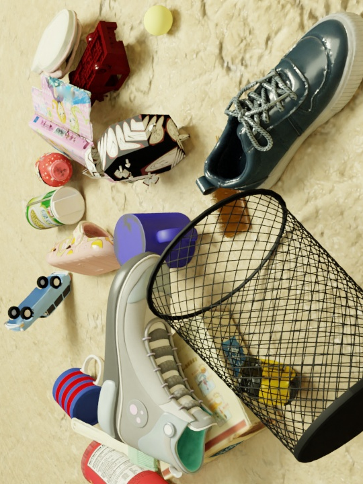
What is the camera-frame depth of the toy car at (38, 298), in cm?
113.6
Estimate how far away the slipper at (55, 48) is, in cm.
107.1
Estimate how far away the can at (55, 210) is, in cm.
113.0
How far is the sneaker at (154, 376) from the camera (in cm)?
75.5
